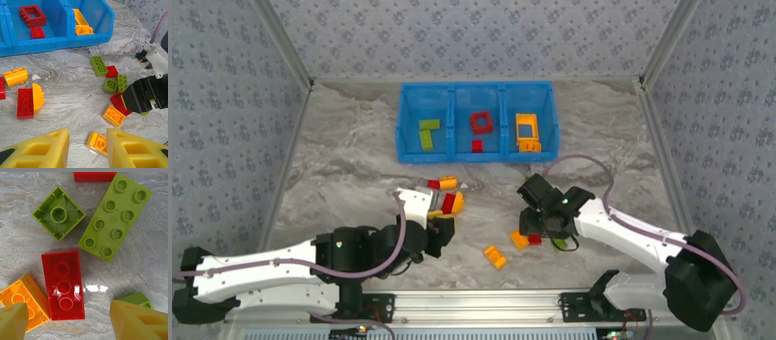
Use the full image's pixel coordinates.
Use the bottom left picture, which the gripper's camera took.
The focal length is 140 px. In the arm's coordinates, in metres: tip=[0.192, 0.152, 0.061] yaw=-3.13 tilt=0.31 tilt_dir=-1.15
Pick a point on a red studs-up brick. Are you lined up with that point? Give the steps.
Red studs-up brick: pixel (63, 284)
Spot straight below the gripper: (72, 290)
Error right in the image: about -0.008 m
Error up in the image: about 0.006 m
Image right, in the arm's axes = (cos(yaw), sin(yaw)) = (cos(-3.13), sin(-3.13)) = (-1.000, -0.012)
Image up, in the arm's axes = (-sin(yaw), cos(yaw)) = (0.012, -1.000)
Move = error right * image right + error up * image up = -0.008 * (-1.000, -0.012) + 0.006 * (0.012, -1.000) = (0.008, -0.006) m
Target = tip + move = (0.192, 0.152) + (0.008, -0.006) = (0.200, 0.146) m
Distance to move = sqrt(0.008^2 + (-0.006)^2) = 0.010 m
Lined up (within 0.02 m)? 0.010 < 0.02, so yes
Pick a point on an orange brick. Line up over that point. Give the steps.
Orange brick: pixel (24, 298)
Spot straight below the gripper: (72, 290)
Error right in the image: about -0.044 m
Error up in the image: about -0.008 m
Image right, in the arm's axes = (cos(yaw), sin(yaw)) = (cos(-3.13), sin(-3.13)) = (-1.000, -0.012)
Image up, in the arm's axes = (-sin(yaw), cos(yaw)) = (0.012, -1.000)
Move = error right * image right + error up * image up = -0.044 * (-1.000, -0.012) + (-0.008) * (0.012, -1.000) = (0.044, 0.009) m
Target = tip + move = (0.192, 0.152) + (0.044, 0.009) = (0.236, 0.161) m
Distance to move = sqrt(0.044^2 + 0.009^2) = 0.045 m
Lined up before moving (within 0.02 m)? 0.045 >= 0.02, so no
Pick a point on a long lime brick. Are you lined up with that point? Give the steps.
Long lime brick: pixel (114, 217)
Spot straight below the gripper: (72, 290)
Error right in the image: about 0.035 m
Error up in the image: about 0.062 m
Image right, in the arm's axes = (cos(yaw), sin(yaw)) = (cos(-3.13), sin(-3.13)) = (-1.000, -0.012)
Image up, in the arm's axes = (-sin(yaw), cos(yaw)) = (0.012, -1.000)
Move = error right * image right + error up * image up = 0.035 * (-1.000, -0.012) + 0.062 * (0.012, -1.000) = (-0.034, -0.062) m
Target = tip + move = (0.192, 0.152) + (-0.034, -0.062) = (0.158, 0.090) m
Distance to move = sqrt((-0.034)^2 + (-0.062)^2) = 0.071 m
Lined up (within 0.02 m)? 0.071 >= 0.02, so no
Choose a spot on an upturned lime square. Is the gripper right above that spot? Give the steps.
Upturned lime square: pixel (59, 213)
Spot straight below the gripper: (72, 290)
Error right in the image: about -0.011 m
Error up in the image: about 0.067 m
Image right, in the arm's axes = (cos(yaw), sin(yaw)) = (cos(-3.13), sin(-3.13)) = (-1.000, -0.012)
Image up, in the arm's axes = (-sin(yaw), cos(yaw)) = (0.012, -1.000)
Move = error right * image right + error up * image up = -0.011 * (-1.000, -0.012) + 0.067 * (0.012, -1.000) = (0.012, -0.067) m
Target = tip + move = (0.192, 0.152) + (0.012, -0.067) = (0.204, 0.085) m
Distance to move = sqrt(0.012^2 + (-0.067)^2) = 0.068 m
Lined up (within 0.02 m)? 0.068 >= 0.02, so no
